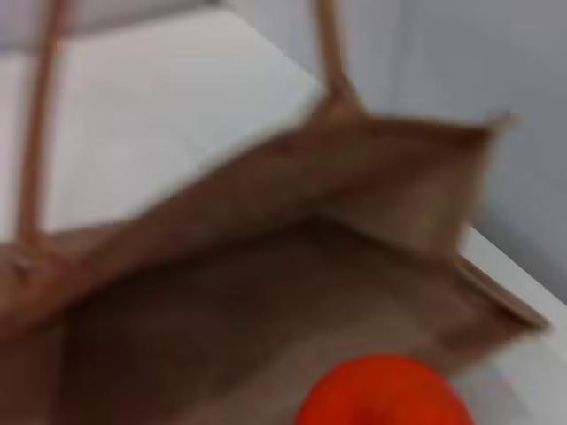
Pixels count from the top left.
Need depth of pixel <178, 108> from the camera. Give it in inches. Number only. 23.2
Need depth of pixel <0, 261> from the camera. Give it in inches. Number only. 16.2
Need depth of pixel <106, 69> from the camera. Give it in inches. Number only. 25.0
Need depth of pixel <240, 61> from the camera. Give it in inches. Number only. 26.3
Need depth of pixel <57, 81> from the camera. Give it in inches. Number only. 24.0
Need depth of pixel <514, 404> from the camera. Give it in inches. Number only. 14.7
